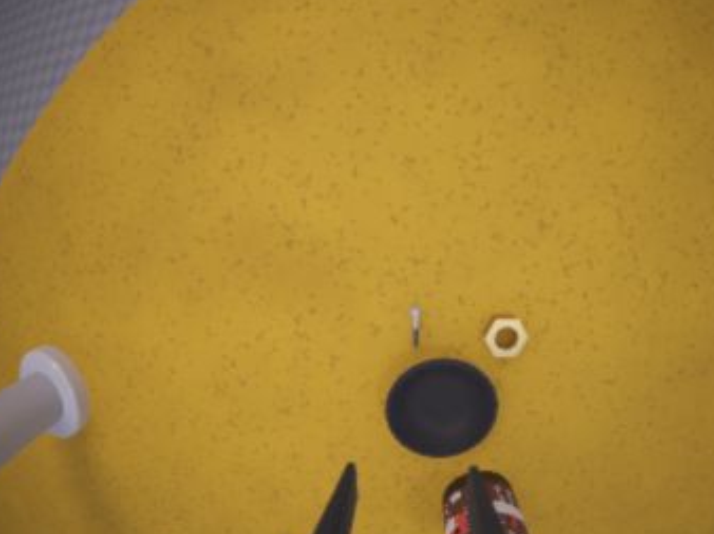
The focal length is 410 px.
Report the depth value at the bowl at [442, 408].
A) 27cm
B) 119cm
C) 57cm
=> A
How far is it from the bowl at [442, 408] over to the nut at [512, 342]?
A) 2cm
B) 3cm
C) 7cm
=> C
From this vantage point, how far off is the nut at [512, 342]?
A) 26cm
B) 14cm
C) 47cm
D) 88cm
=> A
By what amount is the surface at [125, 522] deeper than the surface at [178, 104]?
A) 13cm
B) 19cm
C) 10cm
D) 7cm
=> D
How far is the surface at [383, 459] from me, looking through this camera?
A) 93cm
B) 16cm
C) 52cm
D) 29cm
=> D
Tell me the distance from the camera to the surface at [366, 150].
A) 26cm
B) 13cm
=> A
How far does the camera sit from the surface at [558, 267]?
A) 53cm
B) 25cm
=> B
